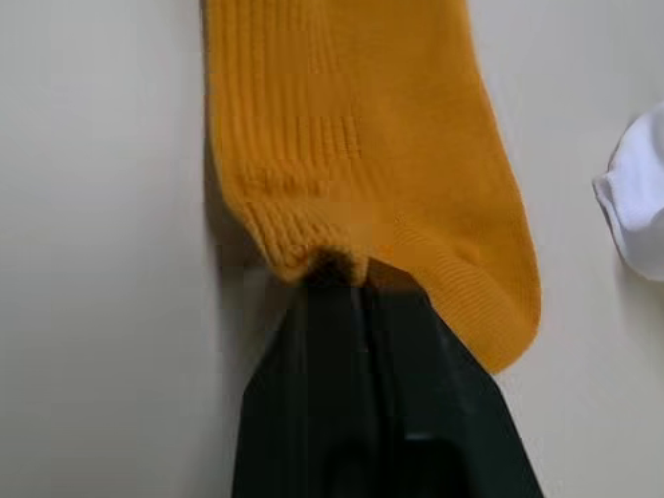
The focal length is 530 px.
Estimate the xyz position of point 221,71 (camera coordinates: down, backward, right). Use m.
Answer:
(-0.035, -0.099, -0.022)

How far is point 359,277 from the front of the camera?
0.277 feet

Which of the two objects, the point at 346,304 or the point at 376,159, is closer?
the point at 346,304

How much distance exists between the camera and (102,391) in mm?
82

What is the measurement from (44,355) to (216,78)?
0.057 m

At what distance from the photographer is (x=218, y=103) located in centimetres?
9.7

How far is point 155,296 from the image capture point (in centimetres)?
8.9

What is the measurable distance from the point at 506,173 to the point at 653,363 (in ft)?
0.415

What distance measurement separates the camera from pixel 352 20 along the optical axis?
12.4 cm

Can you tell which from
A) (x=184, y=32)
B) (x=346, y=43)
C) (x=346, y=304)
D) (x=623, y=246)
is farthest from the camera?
(x=623, y=246)

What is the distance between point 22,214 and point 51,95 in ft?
0.069

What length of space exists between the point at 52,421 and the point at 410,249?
0.076 metres

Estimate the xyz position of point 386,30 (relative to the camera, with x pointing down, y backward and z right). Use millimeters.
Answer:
(-55, -129, 14)

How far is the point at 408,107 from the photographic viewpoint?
5.12 inches

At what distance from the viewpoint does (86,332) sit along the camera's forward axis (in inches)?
3.22

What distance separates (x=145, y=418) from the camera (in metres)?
0.085

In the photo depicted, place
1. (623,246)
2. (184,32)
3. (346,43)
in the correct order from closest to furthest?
(184,32) < (346,43) < (623,246)

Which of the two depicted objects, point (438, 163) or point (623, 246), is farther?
point (623, 246)

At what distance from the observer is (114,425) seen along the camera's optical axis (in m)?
0.082

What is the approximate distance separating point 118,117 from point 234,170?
0.023 meters

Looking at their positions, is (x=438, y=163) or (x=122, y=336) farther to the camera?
(x=438, y=163)

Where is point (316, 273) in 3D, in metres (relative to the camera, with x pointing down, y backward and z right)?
(0.004, -0.088, -0.003)

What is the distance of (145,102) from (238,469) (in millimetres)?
65
